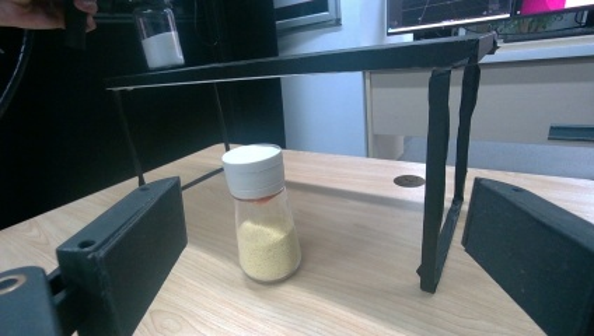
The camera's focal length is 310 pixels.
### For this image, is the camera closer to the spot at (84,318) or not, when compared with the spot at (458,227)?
yep

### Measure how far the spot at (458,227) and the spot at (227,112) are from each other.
approx. 1597 millimetres

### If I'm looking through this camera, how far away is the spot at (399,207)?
approx. 525 millimetres

